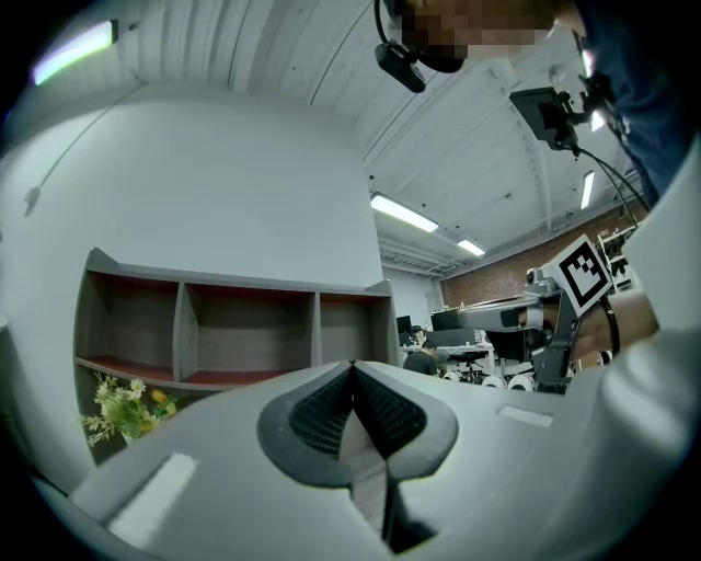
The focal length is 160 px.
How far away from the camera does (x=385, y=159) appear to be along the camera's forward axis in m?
1.66

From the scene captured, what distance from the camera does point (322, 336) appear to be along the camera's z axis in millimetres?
507

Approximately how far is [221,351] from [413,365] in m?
1.91

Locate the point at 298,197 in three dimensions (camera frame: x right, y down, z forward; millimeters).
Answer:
(-211, -341, 623)

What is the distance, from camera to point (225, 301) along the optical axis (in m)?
0.39

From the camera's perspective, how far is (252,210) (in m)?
0.51

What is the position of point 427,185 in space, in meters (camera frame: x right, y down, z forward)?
(1.094, -1.342, 2.027)

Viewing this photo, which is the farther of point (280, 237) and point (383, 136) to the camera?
point (383, 136)

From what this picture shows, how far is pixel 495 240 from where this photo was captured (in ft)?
11.01

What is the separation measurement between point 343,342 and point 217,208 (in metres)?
0.63

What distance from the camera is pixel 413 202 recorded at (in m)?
2.33

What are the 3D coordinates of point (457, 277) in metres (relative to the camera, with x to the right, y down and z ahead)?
(3.320, -0.095, 4.621)

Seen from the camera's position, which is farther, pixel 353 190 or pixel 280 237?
pixel 353 190

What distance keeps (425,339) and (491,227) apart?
2831mm

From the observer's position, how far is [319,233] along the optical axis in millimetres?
620

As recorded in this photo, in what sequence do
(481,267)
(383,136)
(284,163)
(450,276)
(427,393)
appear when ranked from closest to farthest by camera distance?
(427,393) → (284,163) → (383,136) → (481,267) → (450,276)

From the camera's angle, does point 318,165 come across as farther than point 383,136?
No

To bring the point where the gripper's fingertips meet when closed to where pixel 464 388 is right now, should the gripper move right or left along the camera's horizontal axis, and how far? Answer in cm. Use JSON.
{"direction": "right", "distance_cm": 4.6}

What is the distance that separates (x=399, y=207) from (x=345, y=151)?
3.489 feet

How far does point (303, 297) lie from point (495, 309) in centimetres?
40.6

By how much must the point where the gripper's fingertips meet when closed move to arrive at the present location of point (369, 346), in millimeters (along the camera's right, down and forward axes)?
(63, 187, 467)

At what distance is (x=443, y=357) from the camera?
2.41 m

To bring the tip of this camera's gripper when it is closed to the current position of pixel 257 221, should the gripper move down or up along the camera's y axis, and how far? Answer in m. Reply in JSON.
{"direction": "up", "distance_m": 0.257}

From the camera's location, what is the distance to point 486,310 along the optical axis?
0.16 meters

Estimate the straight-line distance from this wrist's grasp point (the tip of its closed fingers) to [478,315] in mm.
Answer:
155

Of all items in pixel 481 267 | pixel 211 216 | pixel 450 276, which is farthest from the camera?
pixel 450 276

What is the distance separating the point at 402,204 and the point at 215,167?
1.80 meters
